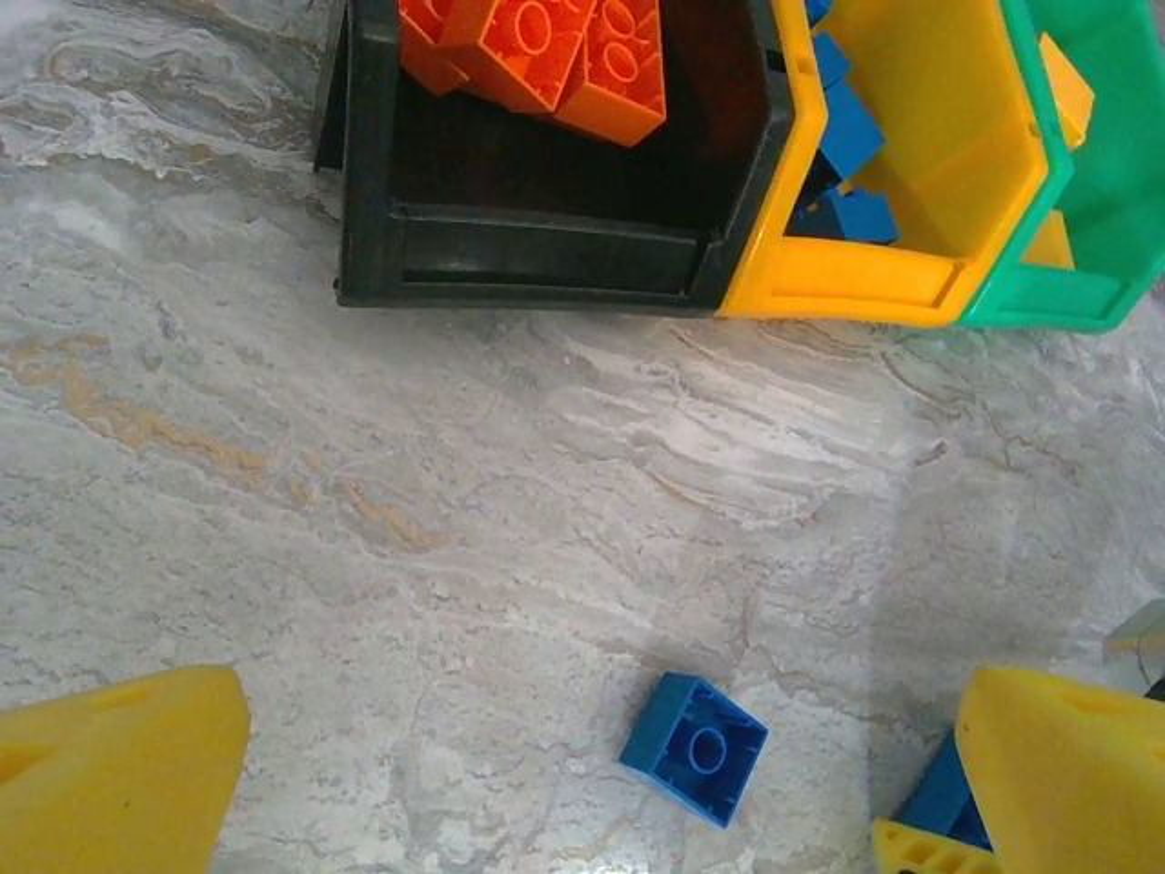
**Does the blue lego at <694, 741> measure wider than 0.8 inches across?**
Yes

**Do you think the blue brick at <834, 64> or the blue lego at <694, 741> is closer to the camera?**
The blue lego

**which is deeper the orange brick at <612, 99> or the yellow-orange bin**
The yellow-orange bin

